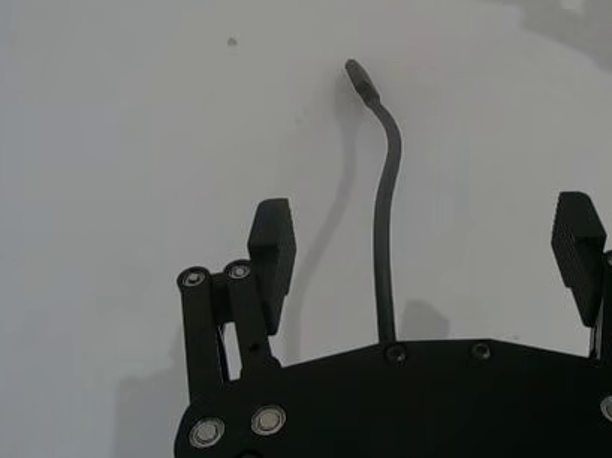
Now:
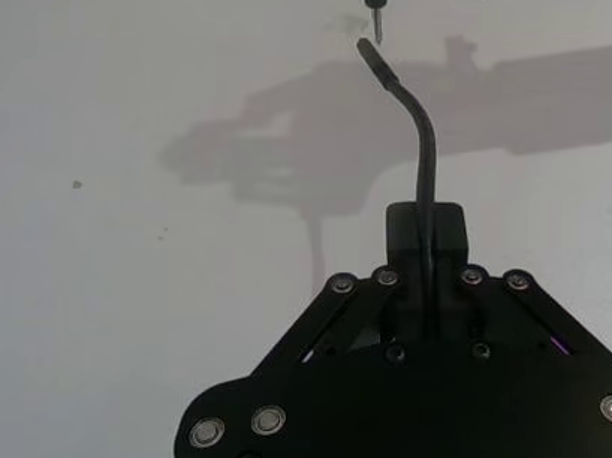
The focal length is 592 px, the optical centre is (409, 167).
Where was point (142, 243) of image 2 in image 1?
[331, 141]
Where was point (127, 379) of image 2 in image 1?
hidden
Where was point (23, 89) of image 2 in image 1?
out of view
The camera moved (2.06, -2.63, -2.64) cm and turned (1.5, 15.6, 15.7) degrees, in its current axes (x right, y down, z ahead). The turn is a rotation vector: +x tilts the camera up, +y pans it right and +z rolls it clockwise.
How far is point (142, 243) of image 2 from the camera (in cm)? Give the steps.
In image 1: (331, 141)
Lens distortion: small
With the camera's turn undone = (331, 141) rotated by (-1.5, -15.6, -15.7) degrees = (156, 202)
Disparity in y = 202 - 243 = -41 px
Pixels from centre = 202 - 167 = 35 px
Depth = (focal length * move down - pixels from centre * move ahead) / disparity = (592 * (-2.63) - 35 * (-2.64)) / (-41) = (-1556.96 - (-92.4)) / (-41) = -1464.56 / (-41) = 35.7 cm
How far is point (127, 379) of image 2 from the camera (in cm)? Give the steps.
In image 1: hidden, so can't triangulate
Estimated depth: about 31.7 cm
